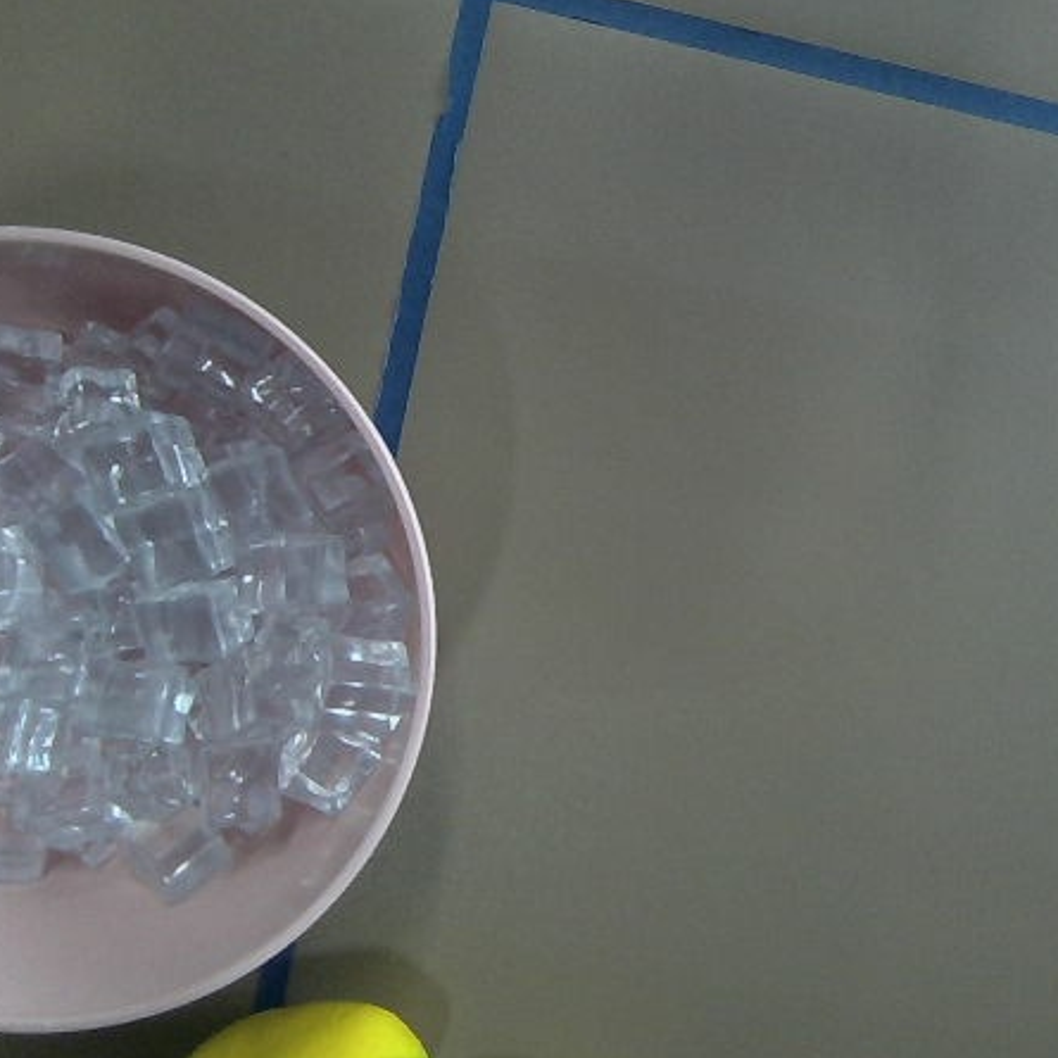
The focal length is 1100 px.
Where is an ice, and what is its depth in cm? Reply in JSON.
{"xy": [174, 852], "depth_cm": 32.4}
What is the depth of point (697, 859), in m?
0.382
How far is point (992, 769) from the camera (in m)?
0.386
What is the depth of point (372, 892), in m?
0.376
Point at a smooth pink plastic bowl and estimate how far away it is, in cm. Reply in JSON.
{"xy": [67, 952], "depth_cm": 30.6}
